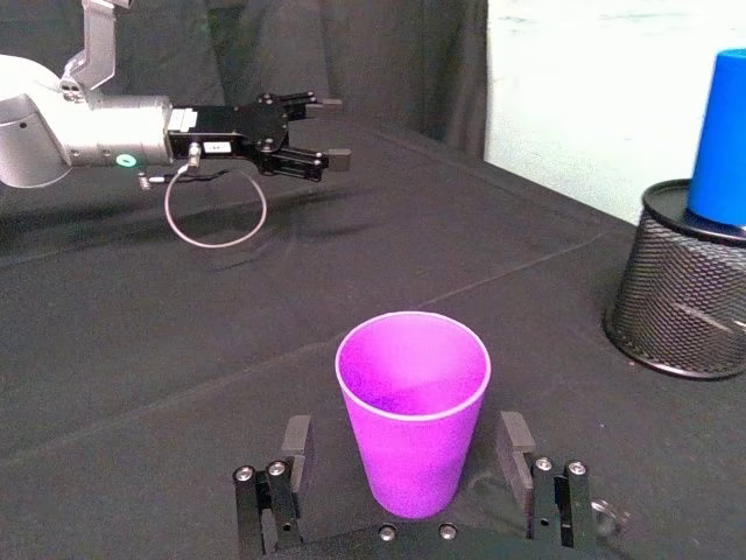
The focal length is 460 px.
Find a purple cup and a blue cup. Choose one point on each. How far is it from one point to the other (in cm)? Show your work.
Purple cup: at (413, 368), depth ~ 22.3 cm
Blue cup: at (718, 181), depth ~ 24.0 cm
Gap in the image plane ~ 18.9 cm
Depth gap = 24.0 - 22.3 = 1.7 cm
Straight-line distance = sqrt(gap in the image plane**2 + depth gap**2) = sqrt(18.9**2 + 1.7**2) = 19.0 cm
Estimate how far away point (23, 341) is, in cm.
33.6
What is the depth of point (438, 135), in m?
0.979
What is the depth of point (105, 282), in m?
0.400
